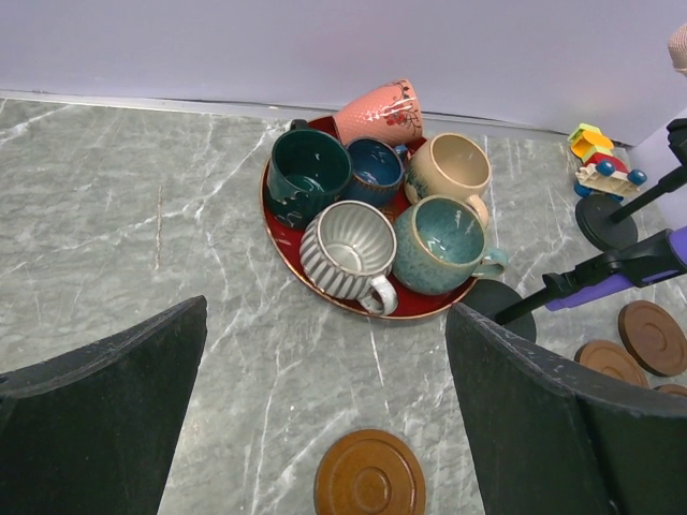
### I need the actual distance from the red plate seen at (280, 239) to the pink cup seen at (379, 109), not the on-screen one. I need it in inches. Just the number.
8.0

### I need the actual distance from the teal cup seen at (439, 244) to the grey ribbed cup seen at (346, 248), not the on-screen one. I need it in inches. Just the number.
4.7

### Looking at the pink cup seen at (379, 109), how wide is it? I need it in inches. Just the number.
2.6

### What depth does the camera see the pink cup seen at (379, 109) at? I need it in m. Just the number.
0.522

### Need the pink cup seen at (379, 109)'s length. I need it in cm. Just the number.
10.8

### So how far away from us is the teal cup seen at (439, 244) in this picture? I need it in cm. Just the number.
52.0

